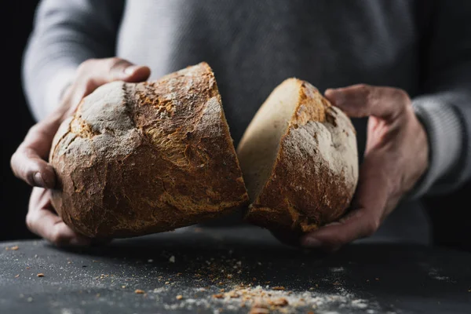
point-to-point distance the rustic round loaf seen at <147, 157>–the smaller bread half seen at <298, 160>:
4.8 inches
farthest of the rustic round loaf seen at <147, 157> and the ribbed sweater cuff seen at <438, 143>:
the ribbed sweater cuff
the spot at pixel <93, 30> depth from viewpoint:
34.4 inches
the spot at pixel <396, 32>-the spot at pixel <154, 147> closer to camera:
the spot at pixel <154, 147>
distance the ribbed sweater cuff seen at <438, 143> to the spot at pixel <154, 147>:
12.0 inches
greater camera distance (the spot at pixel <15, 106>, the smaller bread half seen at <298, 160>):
the spot at pixel <15, 106>
